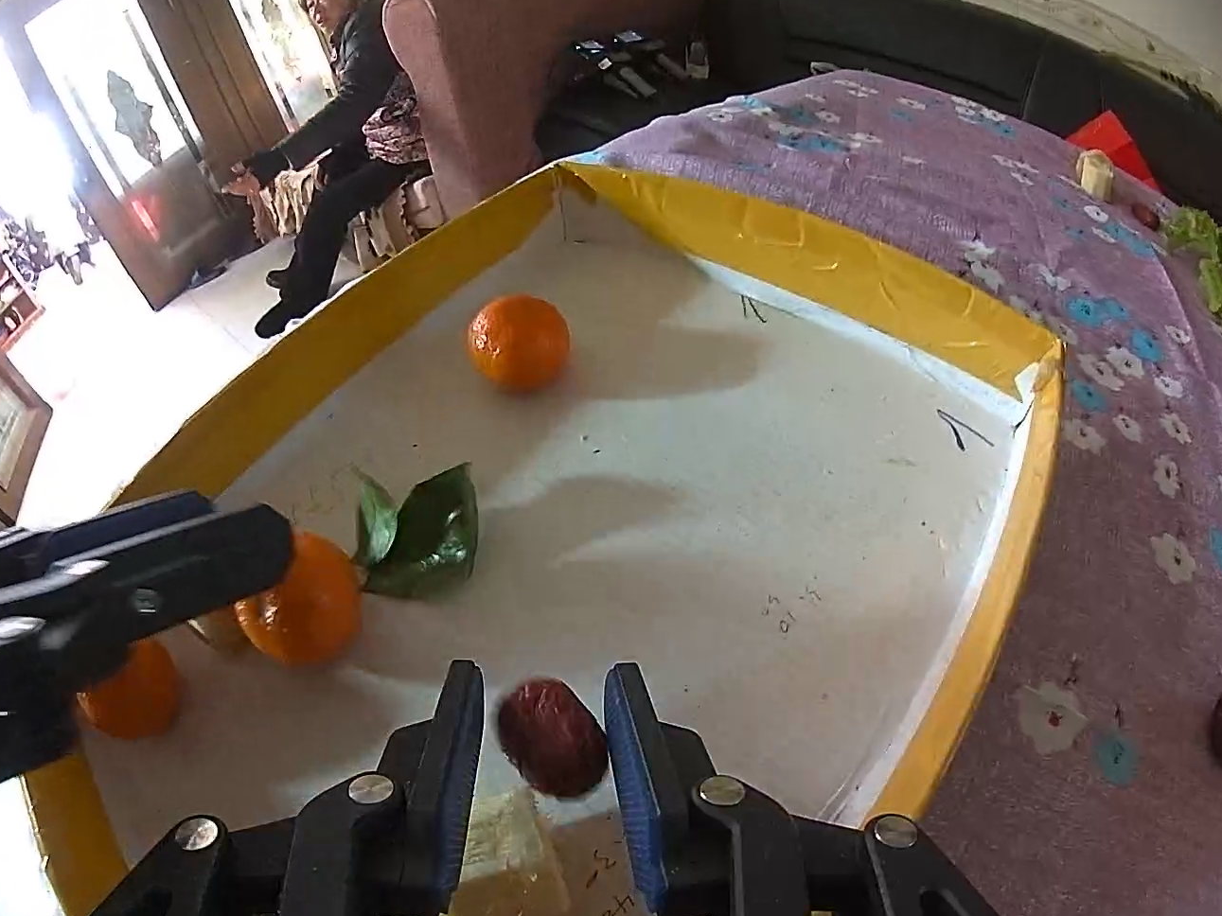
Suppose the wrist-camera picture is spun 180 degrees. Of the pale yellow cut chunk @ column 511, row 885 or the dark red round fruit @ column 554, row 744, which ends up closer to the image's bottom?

the dark red round fruit

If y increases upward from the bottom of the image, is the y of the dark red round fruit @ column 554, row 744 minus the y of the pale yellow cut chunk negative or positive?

positive

